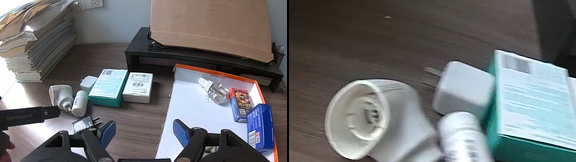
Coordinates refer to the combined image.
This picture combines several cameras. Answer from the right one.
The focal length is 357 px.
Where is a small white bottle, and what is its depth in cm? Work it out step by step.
Pixel: (468, 161)
Edges: (444, 161), (491, 152)
Apparent size = √((491 − 444)² + (161 − 152)²) = 48 px
Physical size ≈ 3.0 cm
Depth = focal length × physical size / apparent size = 357 × 3.0 / 48 = 22.3 cm
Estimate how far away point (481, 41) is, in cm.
36.0
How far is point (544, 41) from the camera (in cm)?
36.9
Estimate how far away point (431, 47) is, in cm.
33.7
